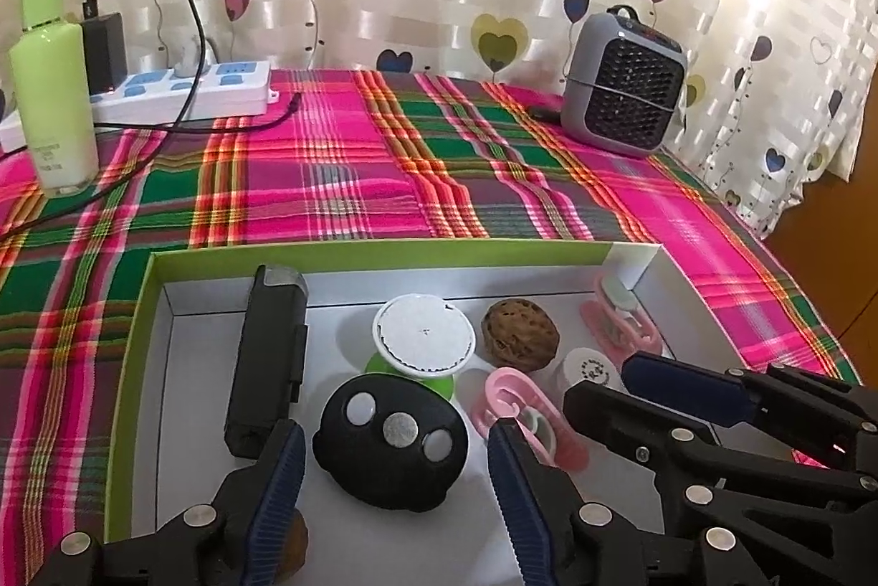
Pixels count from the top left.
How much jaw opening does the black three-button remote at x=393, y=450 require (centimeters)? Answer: about 4.7 centimeters
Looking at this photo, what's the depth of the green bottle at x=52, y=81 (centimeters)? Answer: about 16.6 centimeters
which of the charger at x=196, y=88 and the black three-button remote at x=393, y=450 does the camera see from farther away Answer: the charger
